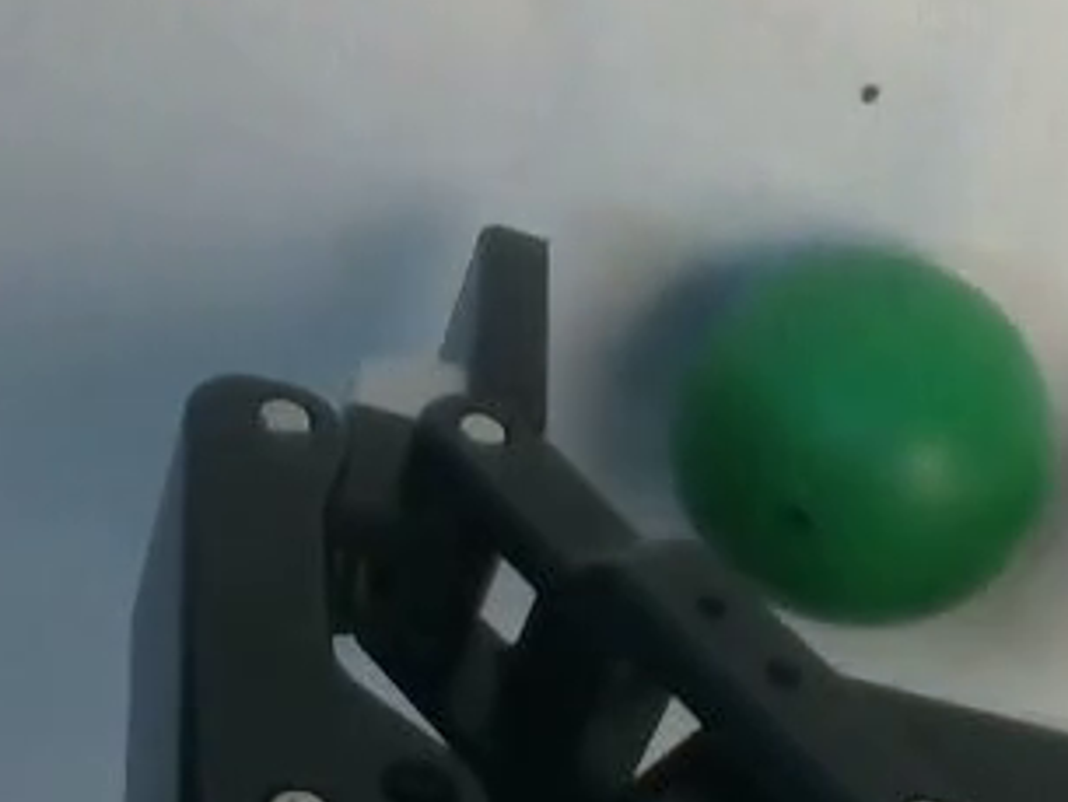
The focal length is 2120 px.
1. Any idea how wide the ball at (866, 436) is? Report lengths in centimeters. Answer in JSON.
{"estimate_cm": 4.4}
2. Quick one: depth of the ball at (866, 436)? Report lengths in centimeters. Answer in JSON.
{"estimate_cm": 23.3}
